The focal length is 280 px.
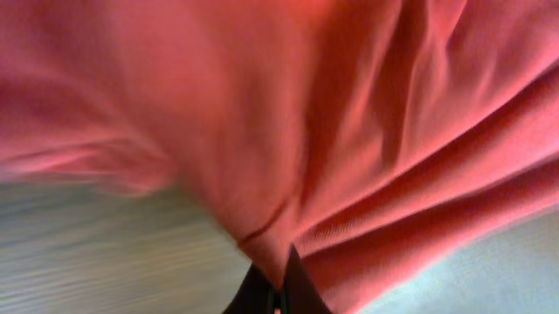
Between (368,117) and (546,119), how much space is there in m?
0.139

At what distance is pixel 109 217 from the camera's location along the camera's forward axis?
114 mm

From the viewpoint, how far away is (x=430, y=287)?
0.184 m

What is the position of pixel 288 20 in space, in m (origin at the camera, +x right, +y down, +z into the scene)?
(0.004, -0.062, 0.127)

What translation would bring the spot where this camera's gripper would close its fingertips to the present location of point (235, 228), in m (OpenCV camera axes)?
(-0.020, -0.001, 0.036)

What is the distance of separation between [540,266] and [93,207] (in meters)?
0.313

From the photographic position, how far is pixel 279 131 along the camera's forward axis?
0.132 m

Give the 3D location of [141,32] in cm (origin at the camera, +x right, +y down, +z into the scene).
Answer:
(-5.3, -4.8, 10.8)

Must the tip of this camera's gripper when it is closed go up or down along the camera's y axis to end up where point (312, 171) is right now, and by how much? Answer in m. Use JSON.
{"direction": "up", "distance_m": 0.027}

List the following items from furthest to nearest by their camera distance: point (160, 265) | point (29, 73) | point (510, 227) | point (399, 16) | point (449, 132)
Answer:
point (510, 227) → point (449, 132) → point (399, 16) → point (160, 265) → point (29, 73)

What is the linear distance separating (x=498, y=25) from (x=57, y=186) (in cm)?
23.8

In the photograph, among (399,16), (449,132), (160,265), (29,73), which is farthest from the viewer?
(449,132)

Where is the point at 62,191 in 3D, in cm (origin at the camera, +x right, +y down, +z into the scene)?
(-8.3, 1.3, 10.7)

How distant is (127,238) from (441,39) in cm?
18.6

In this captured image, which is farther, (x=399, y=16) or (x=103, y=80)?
(x=399, y=16)

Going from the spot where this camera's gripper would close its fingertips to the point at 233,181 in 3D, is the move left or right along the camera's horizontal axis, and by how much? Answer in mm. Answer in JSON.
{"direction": "left", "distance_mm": 20}

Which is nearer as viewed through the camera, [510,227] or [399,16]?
[399,16]

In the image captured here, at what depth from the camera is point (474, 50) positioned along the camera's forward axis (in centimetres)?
16.5

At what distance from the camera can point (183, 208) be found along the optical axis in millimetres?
124

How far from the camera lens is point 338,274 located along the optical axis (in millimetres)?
156

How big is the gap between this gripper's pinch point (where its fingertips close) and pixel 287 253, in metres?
0.013

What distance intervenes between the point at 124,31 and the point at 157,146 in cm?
4.5

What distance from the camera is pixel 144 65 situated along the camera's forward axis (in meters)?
0.110

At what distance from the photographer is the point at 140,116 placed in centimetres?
11.3

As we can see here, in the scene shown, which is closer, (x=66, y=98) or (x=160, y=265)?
(x=66, y=98)

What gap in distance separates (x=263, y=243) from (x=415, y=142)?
100mm

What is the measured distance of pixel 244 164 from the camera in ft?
0.426
